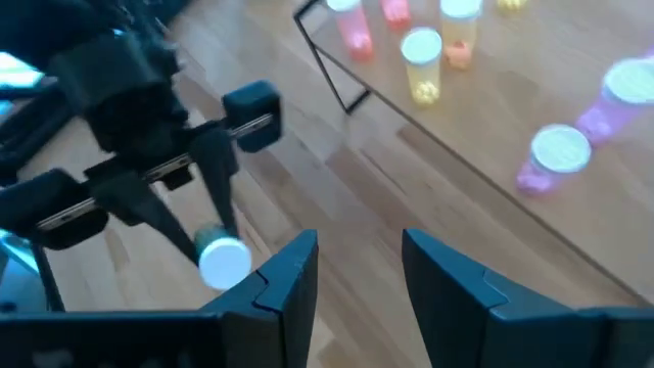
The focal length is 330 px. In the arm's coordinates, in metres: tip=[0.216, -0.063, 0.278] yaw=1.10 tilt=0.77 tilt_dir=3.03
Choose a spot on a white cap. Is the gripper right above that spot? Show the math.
White cap: at (562, 151)
Going straight down, the gripper lands at: (428, 285)
Offset right in the picture ≈ 0.089 m
Offset up in the picture ≈ 0.057 m
Picture right, in the arm's axes = (cos(yaw), sin(yaw)) = (cos(1.10), sin(1.10)) = (0.454, 0.891)
Picture up, in the arm's axes = (-sin(yaw), cos(yaw)) = (-0.891, 0.454)
Move = offset right × picture right + offset up × picture up = 0.089 × (0.454, 0.891) + 0.057 × (-0.891, 0.454) = (-0.010, 0.105) m
Target = tip + move = (0.216, -0.063) + (-0.010, 0.105) = (0.206, 0.042) m
Length of the move = √((-0.010)² + 0.105²) = 0.105 m
Lined up (within 0.02 m)? 0.105 ≥ 0.02, so no
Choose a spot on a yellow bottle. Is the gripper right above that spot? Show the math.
Yellow bottle: at (421, 46)
Going straight down, the gripper lands at: (428, 285)
Offset right in the picture ≈ 0.024 m (measured parallel to the ground, though from here the point appears left of the landing spot)
Offset up in the picture ≈ 0.142 m
Picture right, in the arm's axes = (cos(yaw), sin(yaw)) = (cos(1.10), sin(1.10)) = (0.454, 0.891)
Picture up, in the arm's axes = (-sin(yaw), cos(yaw)) = (-0.891, 0.454)
Move = offset right × picture right + offset up × picture up = 0.024 × (0.454, 0.891) + 0.142 × (-0.891, 0.454) = (-0.116, 0.086) m
Target = tip + move = (0.216, -0.063) + (-0.116, 0.086) = (0.100, 0.023) m
Length of the move = √((-0.116)² + 0.086²) = 0.144 m
Lined up (within 0.02 m)? 0.144 ≥ 0.02, so no
